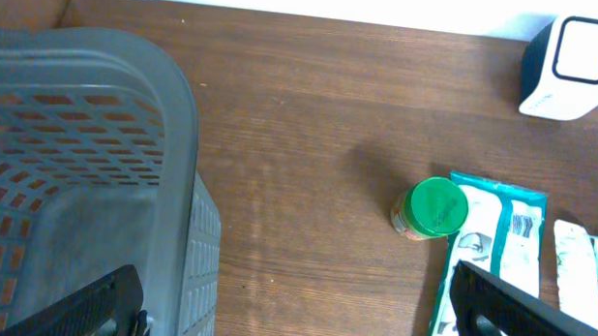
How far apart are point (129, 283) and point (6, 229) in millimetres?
386

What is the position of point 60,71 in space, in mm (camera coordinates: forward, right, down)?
(192, -148, -60)

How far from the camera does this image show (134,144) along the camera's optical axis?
11.70 inches

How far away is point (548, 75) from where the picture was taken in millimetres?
425

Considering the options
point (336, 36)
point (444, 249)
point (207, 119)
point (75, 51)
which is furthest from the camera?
point (336, 36)

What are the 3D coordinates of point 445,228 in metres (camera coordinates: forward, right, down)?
(0.351, 0.164, 0.067)

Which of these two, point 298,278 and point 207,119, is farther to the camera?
point 207,119

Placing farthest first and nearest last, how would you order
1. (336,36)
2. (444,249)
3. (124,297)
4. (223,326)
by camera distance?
(336,36) > (444,249) > (223,326) > (124,297)

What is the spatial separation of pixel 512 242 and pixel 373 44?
1.171 ft

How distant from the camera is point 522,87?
19.18 inches

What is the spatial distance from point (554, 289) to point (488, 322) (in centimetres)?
45.4

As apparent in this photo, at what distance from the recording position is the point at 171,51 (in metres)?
0.509

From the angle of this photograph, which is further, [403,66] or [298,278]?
[403,66]

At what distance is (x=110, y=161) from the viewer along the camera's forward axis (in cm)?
33.4

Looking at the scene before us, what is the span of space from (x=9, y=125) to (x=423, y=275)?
1.531ft

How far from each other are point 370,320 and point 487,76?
41.6 cm

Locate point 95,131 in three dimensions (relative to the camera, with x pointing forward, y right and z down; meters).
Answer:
(0.269, -0.176, -0.032)

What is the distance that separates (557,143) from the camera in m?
0.469

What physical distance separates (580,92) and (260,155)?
44.8 centimetres

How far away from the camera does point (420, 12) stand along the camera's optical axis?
1.636ft

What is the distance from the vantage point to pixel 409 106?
19.11 inches

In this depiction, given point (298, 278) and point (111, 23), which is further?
point (111, 23)

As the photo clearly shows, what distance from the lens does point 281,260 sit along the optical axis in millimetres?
415
